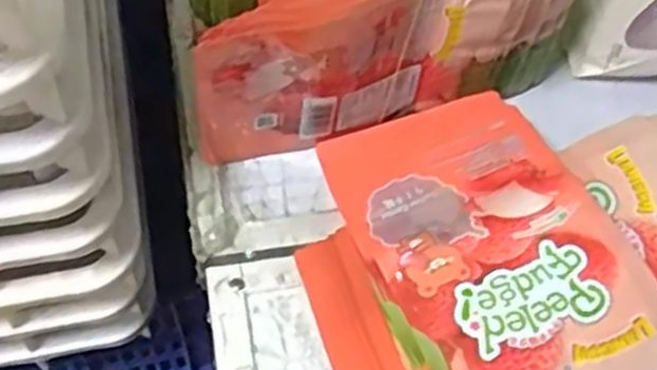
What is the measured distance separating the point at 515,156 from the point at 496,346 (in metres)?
0.16

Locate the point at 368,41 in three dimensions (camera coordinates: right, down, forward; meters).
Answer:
(0.027, -0.096, 0.553)

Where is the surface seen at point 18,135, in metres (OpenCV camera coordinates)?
(-0.187, -0.030, 0.498)

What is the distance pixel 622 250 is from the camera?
1.801 ft

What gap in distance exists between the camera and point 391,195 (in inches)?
23.61

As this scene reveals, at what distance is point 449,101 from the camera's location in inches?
26.14

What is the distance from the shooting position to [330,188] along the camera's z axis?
63.5 centimetres

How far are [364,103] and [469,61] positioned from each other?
0.09 meters

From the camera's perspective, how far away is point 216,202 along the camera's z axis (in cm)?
62.9

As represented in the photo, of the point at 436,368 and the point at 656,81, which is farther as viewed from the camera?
the point at 656,81

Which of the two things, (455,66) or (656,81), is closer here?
(455,66)

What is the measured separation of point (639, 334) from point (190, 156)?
35.2 centimetres

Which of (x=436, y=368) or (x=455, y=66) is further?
(x=455, y=66)

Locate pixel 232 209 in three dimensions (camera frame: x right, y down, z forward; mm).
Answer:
(-74, 19, 630)

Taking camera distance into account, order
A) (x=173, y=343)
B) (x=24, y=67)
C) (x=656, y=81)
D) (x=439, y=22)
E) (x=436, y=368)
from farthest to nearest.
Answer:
1. (x=173, y=343)
2. (x=656, y=81)
3. (x=439, y=22)
4. (x=436, y=368)
5. (x=24, y=67)

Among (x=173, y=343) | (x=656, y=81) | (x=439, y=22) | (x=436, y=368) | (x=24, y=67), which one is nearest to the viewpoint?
(x=24, y=67)

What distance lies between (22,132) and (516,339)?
33.0 centimetres

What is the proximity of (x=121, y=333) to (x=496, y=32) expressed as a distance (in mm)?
423

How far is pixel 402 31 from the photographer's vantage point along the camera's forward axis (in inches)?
22.51

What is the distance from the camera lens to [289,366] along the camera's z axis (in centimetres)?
56.2

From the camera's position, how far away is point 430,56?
607mm

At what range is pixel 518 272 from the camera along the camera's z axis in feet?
1.76

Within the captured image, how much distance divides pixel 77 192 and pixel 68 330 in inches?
8.41
